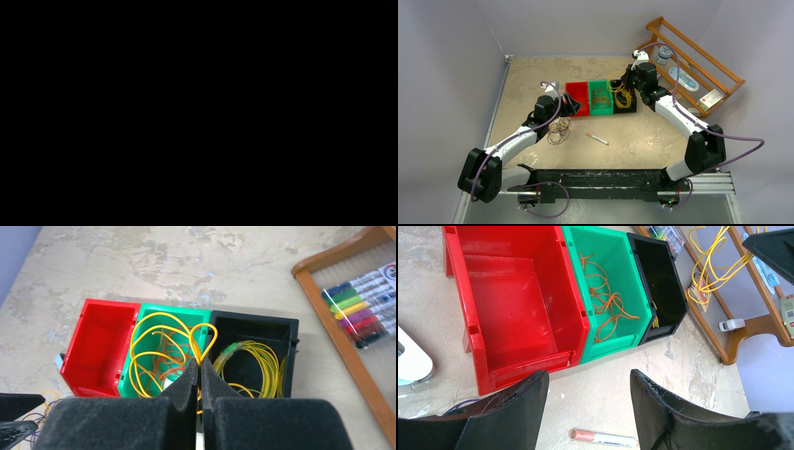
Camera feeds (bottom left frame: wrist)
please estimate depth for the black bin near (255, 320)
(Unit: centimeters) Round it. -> 28 centimeters
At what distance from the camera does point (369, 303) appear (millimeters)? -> 293 millimeters
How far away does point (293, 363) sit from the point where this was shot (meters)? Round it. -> 0.26 meters
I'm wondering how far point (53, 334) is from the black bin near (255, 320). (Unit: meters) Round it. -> 0.47 meters
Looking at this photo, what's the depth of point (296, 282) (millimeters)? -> 362 millimeters
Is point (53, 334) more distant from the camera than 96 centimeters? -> no
